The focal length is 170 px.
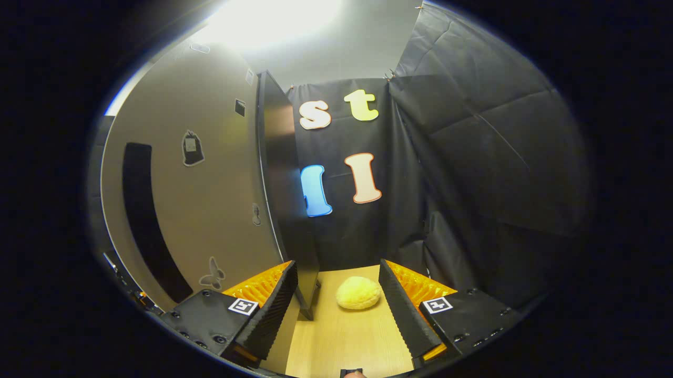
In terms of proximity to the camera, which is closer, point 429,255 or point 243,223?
point 243,223

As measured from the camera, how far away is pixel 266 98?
32.5 centimetres

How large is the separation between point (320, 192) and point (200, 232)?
2.243ft

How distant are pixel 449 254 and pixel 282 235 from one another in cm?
71.5

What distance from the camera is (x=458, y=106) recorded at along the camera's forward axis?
1.186ft

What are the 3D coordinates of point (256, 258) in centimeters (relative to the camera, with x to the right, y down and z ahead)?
(-13.8, 12.8, 24.1)

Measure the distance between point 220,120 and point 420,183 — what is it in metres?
0.873

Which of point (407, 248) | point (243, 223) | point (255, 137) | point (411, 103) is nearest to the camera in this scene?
point (243, 223)

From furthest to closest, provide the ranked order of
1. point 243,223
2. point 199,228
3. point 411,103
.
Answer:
point 411,103 → point 243,223 → point 199,228

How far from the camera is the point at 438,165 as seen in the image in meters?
0.614

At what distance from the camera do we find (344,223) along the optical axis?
34.05 inches

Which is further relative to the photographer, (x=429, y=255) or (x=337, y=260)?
(x=337, y=260)

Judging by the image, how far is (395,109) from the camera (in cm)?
84.7

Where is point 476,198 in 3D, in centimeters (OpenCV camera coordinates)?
(46.3, 2.3, 40.9)

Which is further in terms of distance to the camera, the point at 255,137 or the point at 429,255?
the point at 429,255

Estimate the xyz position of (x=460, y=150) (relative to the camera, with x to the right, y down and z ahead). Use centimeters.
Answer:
(41.7, -16.2, 43.1)

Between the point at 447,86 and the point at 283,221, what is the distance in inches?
27.83

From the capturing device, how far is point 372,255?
877 millimetres

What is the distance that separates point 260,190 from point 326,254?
690 mm

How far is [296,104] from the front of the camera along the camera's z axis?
85.0 cm

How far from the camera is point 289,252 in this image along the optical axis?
1.152ft

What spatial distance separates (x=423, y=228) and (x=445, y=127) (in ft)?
1.937

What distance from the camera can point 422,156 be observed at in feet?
2.363
